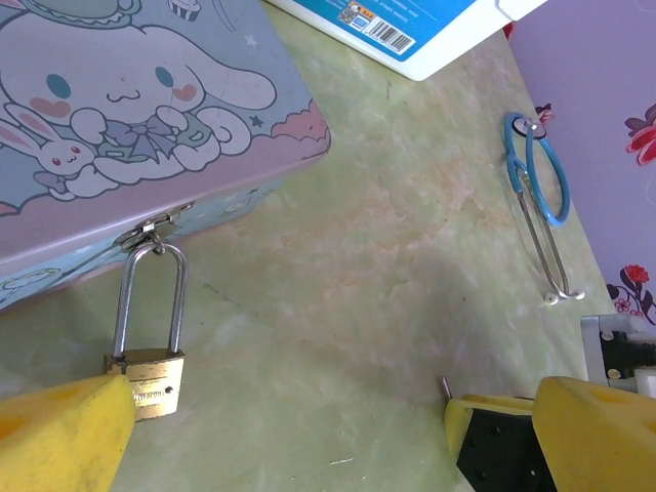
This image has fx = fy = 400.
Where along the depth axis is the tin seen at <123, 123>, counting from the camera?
0.129 m

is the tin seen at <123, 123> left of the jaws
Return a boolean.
True

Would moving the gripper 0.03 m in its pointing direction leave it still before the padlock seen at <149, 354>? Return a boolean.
True

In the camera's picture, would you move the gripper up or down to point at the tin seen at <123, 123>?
Up

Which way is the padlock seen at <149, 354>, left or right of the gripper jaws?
Left

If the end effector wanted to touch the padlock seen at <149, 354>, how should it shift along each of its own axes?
Left 0.075 m; down 0.045 m; forward 0.050 m

